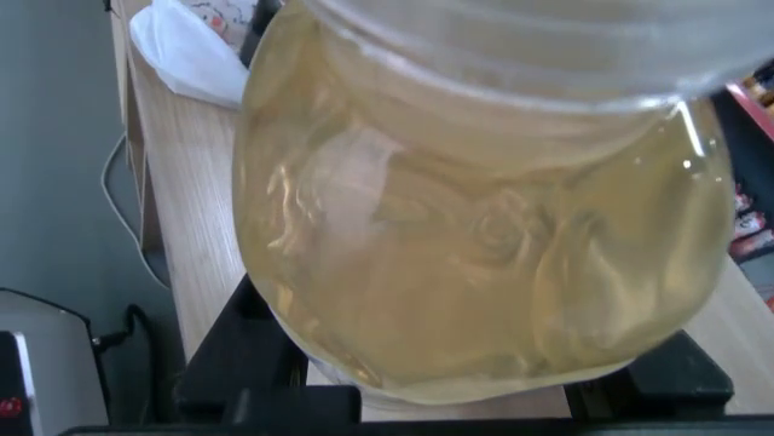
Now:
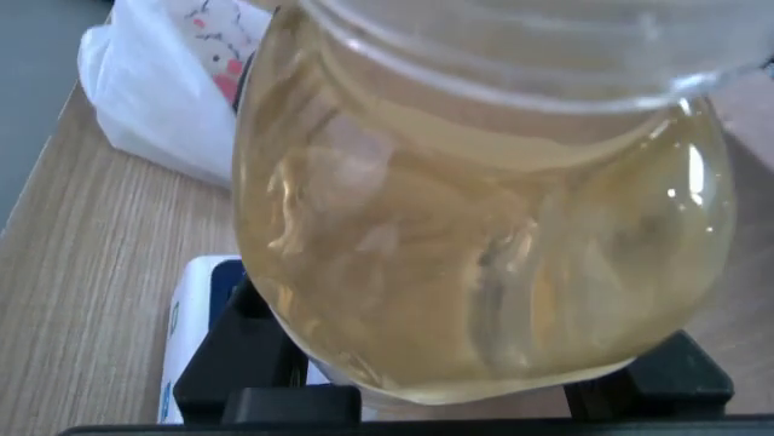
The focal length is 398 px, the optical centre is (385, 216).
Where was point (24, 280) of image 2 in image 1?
[171, 167]
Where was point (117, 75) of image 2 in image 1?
[173, 50]
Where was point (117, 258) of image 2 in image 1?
[204, 153]
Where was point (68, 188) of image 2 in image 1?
[163, 120]
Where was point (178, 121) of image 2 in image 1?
[213, 74]
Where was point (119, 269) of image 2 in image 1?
[207, 159]
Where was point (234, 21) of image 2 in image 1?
out of view
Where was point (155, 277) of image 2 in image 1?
[225, 161]
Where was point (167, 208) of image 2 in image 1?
[215, 125]
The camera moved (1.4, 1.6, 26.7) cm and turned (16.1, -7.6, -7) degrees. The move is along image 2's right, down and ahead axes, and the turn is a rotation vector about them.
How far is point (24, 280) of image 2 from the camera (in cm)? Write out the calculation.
Same point in image 1: (171, 167)
Lens distortion: small
Without the rotation = (171, 167) rotated by (-16.1, 7.6, 7) degrees = (236, 258)
Parallax in x = 236 - 24 = 212 px
Pixels from centre = 236 - 385 = -149 px
Depth = (focal length · move right - pixels from centre · move ahead) / parallax = (398 · 1.4 - (-149) · 26.7) / 212 = (557.2 - (-3978.3)) / 212 = 4535.5 / 212 = 21.4 cm
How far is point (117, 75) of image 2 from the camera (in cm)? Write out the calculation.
Same point in image 1: (173, 50)
Lens distortion: small
Without the rotation = (173, 50) rotated by (-16.1, 7.6, 7) degrees = (262, 158)
Parallax in x = 262 - 117 = 145 px
Pixels from centre = 262 - 385 = -123 px
Depth = (focal length · move right - pixels from centre · move ahead) / parallax = (398 · 1.4 - (-123) · 26.7) / 145 = (557.2 - (-3284.1)) / 145 = 3841.3 / 145 = 26.5 cm
